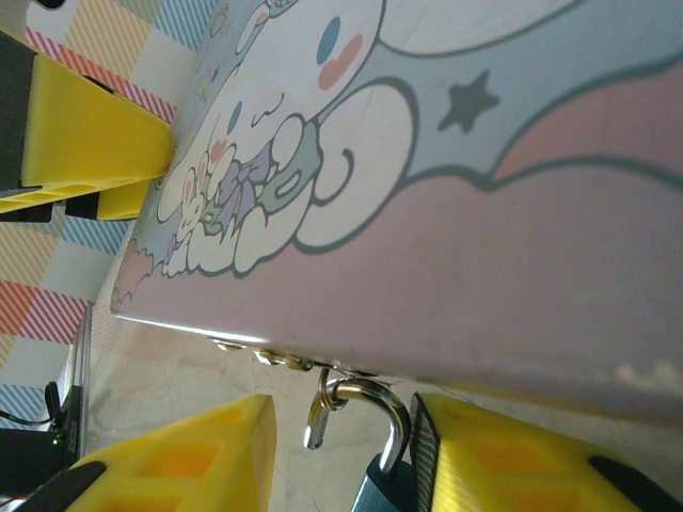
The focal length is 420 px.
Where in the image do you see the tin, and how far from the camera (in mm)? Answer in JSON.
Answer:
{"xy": [512, 213], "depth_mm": 35}

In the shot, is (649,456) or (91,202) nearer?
(649,456)

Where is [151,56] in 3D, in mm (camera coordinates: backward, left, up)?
(-617, 275, 299)

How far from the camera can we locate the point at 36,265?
0.63m

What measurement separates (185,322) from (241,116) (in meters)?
0.04

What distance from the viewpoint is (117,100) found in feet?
0.40

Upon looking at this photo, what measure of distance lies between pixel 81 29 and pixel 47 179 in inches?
23.80

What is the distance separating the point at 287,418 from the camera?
0.541 feet

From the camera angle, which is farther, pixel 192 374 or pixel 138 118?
pixel 192 374

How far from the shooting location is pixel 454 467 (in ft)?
0.20

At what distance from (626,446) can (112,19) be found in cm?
72.3

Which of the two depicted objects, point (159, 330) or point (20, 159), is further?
point (159, 330)

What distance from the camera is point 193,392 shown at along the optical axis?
9.51 inches

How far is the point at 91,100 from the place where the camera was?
0.382 ft

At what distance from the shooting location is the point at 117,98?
12.1cm

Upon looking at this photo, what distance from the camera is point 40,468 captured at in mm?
395

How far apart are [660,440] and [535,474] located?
1.35 inches

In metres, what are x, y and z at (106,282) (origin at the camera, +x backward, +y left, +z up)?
(-0.621, 0.343, -0.037)
